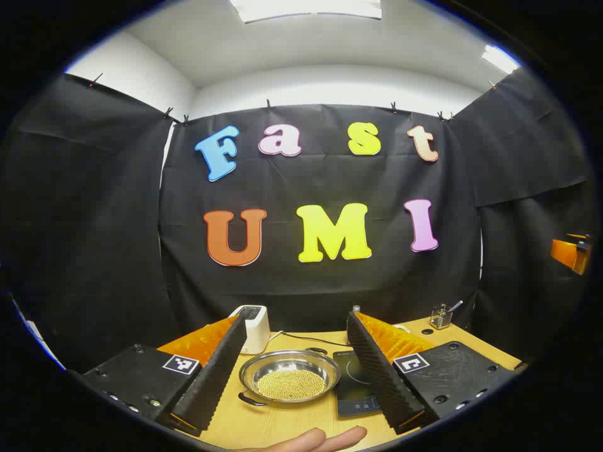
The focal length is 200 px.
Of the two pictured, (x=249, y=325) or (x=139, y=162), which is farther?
(x=139, y=162)

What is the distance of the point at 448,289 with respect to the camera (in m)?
0.76

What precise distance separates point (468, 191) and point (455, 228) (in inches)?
10.56

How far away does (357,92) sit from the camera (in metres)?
1.11

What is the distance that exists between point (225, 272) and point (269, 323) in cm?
34.1

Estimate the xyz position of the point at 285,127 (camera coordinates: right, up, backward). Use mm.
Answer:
(-88, 624, -990)

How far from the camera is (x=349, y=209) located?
0.94 meters

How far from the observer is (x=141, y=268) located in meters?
0.66

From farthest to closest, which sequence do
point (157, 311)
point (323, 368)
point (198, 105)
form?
point (198, 105)
point (157, 311)
point (323, 368)

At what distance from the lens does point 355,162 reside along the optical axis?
97.2cm

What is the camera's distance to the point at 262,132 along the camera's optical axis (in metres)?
0.98

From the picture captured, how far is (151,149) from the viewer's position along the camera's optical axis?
781 millimetres

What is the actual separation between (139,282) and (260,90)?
151.1 cm

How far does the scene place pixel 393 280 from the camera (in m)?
0.86

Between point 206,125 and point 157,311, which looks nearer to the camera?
point 157,311

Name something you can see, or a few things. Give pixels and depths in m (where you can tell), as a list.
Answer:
- handle (252, 398)
- pot (289, 376): 0.378 m

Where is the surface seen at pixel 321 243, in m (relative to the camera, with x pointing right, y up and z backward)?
(0.091, -0.093, -0.915)

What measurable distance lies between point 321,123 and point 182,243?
3.390 ft
